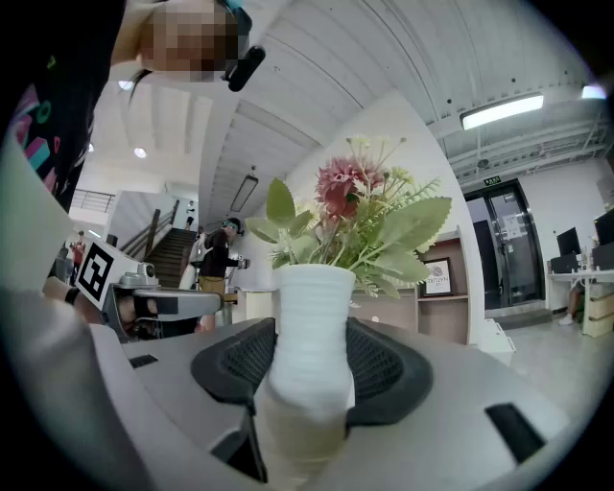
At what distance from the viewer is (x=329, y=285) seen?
0.293 ft

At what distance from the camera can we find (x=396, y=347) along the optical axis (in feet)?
0.171

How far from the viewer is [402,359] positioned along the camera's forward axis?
0.044 meters

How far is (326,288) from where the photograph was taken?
8.9 cm

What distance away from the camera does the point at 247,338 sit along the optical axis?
63 millimetres

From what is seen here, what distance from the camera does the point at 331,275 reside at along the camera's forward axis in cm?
9.1

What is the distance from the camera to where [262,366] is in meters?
0.073

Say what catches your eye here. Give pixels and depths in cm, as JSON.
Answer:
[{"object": "white vase", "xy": [310, 326], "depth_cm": 8.5}]

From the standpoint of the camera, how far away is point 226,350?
0.049 meters

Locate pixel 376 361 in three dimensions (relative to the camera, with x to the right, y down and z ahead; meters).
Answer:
(0.035, 0.060, 0.059)
